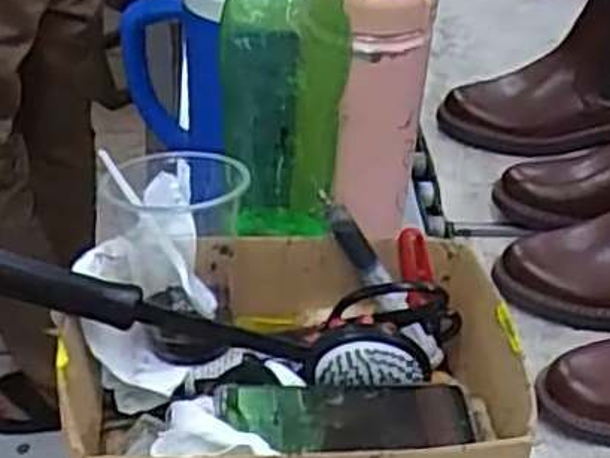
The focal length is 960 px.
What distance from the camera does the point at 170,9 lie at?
0.799 m

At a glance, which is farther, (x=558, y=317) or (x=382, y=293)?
(x=558, y=317)

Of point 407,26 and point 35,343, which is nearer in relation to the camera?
point 407,26

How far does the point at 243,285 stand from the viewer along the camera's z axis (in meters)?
0.705

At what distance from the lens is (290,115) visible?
2.165ft

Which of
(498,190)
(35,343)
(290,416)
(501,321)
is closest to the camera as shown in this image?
(501,321)

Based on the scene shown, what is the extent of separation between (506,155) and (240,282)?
42.5 cm

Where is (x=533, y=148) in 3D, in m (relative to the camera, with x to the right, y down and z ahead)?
(0.243, -0.085, 1.017)

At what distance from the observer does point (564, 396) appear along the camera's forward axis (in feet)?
2.342

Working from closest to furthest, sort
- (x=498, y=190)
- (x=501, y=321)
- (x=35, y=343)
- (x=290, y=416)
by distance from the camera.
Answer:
(x=501, y=321) < (x=290, y=416) < (x=498, y=190) < (x=35, y=343)

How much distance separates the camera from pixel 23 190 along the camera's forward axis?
1401 mm

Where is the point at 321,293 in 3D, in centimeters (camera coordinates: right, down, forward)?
(1.2, 4.7, 69.8)

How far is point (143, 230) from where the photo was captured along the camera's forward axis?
652mm

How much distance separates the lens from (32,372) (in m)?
1.633

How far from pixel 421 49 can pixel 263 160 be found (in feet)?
0.455

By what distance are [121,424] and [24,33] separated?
0.779 metres

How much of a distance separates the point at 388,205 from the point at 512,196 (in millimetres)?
204

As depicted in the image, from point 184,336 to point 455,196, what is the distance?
427 millimetres

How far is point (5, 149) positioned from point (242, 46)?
834 mm

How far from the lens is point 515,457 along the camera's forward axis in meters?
0.555

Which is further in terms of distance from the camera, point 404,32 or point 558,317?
point 558,317

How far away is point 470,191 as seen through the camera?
0.983m

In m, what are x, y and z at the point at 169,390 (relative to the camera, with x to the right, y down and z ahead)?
(-0.092, 0.110, 0.652)
